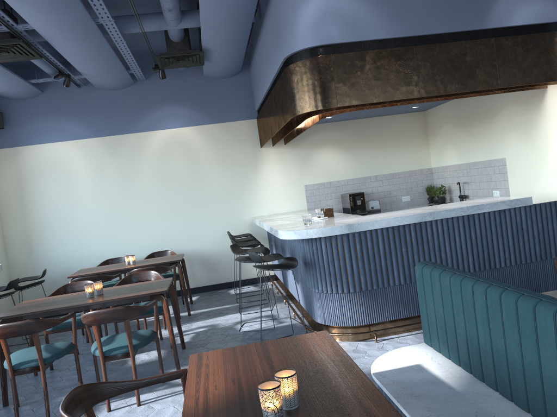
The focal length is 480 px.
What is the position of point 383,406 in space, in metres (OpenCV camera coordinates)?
(0.34, 0.65, 1.58)

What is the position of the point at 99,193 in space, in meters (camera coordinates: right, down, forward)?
(-2.80, -0.24, 7.56)

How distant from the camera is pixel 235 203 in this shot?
7864mm

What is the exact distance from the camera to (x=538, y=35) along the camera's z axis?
4856 millimetres

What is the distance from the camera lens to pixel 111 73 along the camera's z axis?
664cm

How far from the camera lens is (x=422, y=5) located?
4680 millimetres

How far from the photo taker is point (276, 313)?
5878 mm

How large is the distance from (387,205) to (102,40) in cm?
509

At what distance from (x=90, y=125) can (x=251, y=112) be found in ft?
8.32

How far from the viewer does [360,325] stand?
447 centimetres

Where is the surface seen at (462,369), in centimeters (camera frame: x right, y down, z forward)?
(95, 84, 250)

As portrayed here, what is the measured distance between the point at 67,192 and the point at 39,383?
366cm

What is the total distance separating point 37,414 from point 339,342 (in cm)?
260

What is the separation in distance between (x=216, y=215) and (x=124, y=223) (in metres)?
1.45

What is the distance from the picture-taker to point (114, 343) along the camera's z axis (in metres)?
3.78

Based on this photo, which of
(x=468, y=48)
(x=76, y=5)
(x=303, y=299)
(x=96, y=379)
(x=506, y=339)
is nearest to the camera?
(x=506, y=339)

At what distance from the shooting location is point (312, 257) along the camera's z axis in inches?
182

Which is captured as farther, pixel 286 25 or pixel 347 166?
pixel 347 166

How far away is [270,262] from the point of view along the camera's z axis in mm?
7965

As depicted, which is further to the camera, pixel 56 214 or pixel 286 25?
pixel 56 214

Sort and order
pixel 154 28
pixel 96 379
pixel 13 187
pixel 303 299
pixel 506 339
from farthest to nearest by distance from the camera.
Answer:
pixel 13 187
pixel 154 28
pixel 303 299
pixel 96 379
pixel 506 339

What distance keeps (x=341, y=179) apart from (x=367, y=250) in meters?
3.77

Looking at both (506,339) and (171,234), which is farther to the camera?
(171,234)
